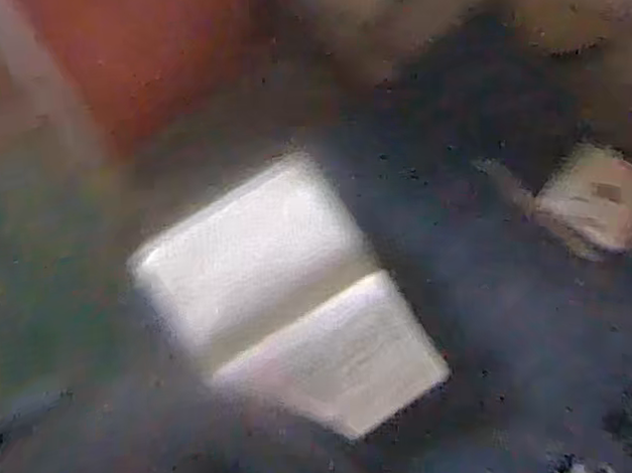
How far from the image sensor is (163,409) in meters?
0.665

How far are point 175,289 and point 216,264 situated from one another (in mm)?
48

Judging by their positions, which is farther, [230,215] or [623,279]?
[623,279]

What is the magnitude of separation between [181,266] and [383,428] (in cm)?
26.3

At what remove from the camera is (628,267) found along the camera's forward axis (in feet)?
2.547

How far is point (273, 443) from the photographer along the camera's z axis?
0.670m

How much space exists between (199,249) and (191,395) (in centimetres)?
14.8

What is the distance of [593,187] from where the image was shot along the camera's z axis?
0.769 meters

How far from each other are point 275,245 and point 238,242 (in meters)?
0.038

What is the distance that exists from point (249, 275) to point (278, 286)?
0.105 ft

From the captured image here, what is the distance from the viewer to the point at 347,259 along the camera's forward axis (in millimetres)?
688

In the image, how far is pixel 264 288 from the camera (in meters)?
0.683

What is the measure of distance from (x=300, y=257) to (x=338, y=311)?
0.221 feet

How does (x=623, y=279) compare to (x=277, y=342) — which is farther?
(x=623, y=279)

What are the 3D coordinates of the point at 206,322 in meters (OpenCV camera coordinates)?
(-0.112, 0.088, 0.675)

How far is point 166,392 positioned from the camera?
672 mm

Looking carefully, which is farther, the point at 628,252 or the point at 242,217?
the point at 628,252

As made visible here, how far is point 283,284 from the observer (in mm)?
683

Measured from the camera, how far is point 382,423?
67.0 centimetres

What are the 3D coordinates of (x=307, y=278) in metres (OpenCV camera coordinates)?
(-0.009, 0.043, 0.684)

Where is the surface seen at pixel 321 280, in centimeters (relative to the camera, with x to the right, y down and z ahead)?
(0.5, 4.5, 68.4)
